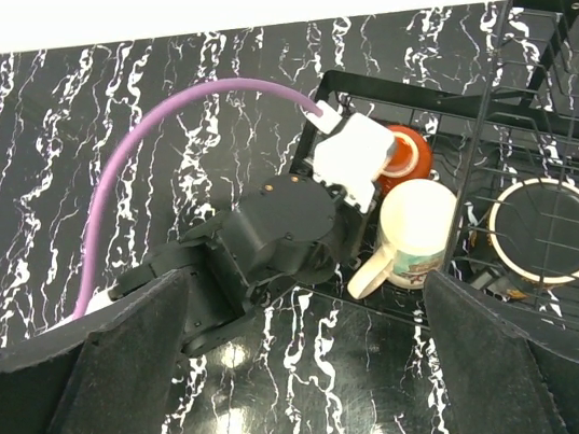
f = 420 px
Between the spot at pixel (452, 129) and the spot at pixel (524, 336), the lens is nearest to the spot at pixel (524, 336).
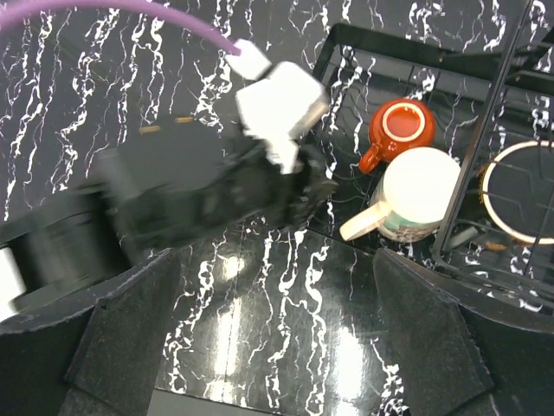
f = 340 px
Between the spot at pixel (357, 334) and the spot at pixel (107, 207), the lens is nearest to the spot at pixel (107, 207).
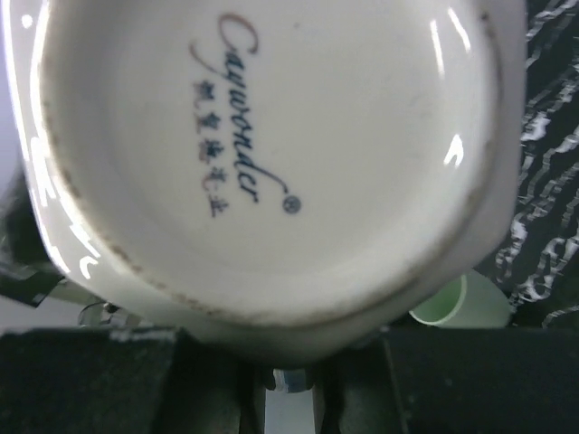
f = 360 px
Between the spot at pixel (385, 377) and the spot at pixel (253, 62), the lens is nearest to the spot at pixel (385, 377).
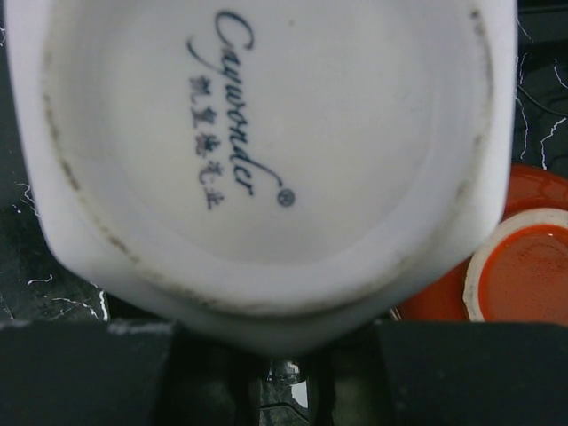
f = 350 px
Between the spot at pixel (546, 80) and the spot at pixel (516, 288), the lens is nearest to the spot at pixel (516, 288).
